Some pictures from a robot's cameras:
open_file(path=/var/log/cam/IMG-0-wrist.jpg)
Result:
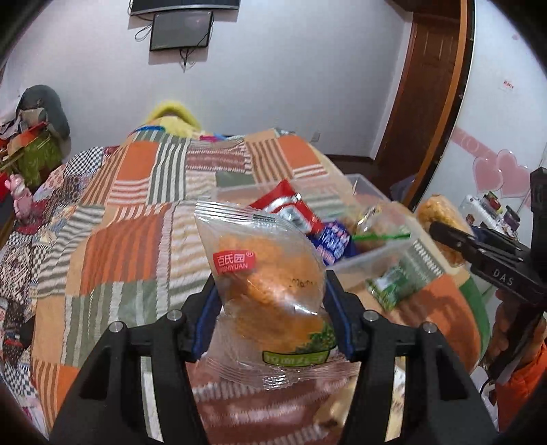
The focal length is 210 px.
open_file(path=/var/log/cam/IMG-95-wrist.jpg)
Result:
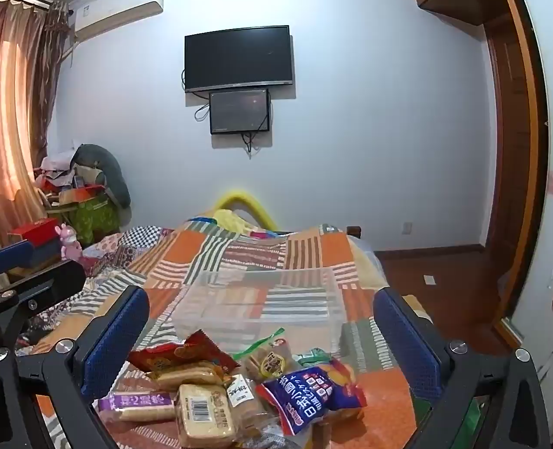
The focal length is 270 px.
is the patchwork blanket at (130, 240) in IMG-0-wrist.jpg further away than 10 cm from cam Yep.
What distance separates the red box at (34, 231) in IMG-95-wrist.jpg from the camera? 85.5 cm.
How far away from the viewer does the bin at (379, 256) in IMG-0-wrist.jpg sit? About 21.8 cm from the camera.
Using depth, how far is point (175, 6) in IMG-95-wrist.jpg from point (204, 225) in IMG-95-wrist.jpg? About 172.9 cm.
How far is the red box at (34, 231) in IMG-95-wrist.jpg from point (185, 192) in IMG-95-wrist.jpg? Best guess: 110.7 cm.
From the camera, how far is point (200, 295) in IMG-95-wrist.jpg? It's roughly 55.7 cm from the lens.
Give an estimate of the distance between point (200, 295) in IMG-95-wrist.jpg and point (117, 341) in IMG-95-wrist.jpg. That's roughly 50.5 cm.
